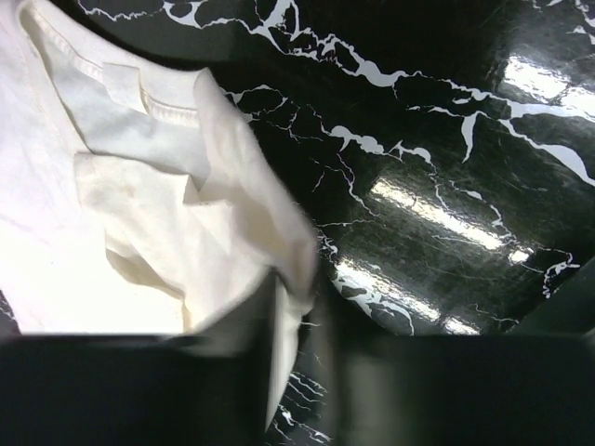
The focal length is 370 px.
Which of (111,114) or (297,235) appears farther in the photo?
(111,114)

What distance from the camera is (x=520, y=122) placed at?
0.155 metres

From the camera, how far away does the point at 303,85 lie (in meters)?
0.184

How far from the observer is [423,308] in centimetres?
22.5

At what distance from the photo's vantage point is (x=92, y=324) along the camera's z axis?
414 mm

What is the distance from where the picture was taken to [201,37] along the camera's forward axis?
0.629 ft

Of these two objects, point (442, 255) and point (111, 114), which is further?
point (111, 114)

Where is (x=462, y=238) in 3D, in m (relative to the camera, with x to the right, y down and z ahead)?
(0.085, 0.006, 0.192)

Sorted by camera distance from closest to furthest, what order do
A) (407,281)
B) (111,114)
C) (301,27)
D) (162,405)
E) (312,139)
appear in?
(162,405) < (301,27) < (312,139) < (407,281) < (111,114)

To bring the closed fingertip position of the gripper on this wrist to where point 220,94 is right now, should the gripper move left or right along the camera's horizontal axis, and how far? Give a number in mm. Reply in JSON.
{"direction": "left", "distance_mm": 43}

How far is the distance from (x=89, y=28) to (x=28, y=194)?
19.0cm

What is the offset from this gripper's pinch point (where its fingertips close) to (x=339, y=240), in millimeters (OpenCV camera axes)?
(25, -11, 74)

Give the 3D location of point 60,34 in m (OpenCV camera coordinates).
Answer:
(-0.149, -0.119, 0.223)

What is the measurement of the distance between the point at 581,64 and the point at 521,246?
0.278 feet

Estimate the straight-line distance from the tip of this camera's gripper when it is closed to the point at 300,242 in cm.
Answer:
2.1

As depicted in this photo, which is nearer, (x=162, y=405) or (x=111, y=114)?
(x=162, y=405)

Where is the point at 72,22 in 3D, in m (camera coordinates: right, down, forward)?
(-0.136, -0.121, 0.214)

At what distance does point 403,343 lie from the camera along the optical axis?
0.113ft

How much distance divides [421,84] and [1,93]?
30.3 cm

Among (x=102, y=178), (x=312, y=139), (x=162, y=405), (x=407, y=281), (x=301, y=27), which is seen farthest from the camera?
(x=102, y=178)

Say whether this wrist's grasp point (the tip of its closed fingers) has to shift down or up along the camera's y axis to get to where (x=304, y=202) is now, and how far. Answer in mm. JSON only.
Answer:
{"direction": "up", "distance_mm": 34}

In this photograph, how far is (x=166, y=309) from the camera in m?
0.314

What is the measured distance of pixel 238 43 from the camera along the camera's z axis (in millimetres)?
186

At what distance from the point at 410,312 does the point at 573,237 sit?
9.8 cm

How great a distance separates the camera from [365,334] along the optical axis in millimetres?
79

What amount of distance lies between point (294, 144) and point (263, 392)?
0.499 ft
